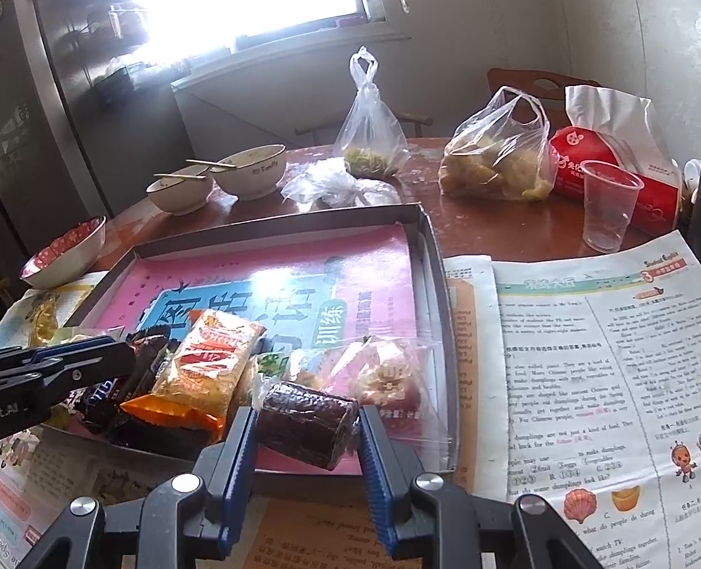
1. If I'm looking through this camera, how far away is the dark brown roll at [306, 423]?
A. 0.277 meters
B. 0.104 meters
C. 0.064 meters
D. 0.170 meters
B
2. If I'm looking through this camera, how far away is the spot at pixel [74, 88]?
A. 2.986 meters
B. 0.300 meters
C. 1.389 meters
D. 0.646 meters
D
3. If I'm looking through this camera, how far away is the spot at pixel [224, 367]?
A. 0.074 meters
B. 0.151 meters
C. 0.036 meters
B
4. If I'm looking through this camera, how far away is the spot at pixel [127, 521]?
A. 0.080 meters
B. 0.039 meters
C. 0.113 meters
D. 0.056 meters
D
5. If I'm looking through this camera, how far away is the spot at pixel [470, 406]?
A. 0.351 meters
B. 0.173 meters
B
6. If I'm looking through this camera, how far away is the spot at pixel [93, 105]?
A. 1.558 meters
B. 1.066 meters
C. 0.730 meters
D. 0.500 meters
C
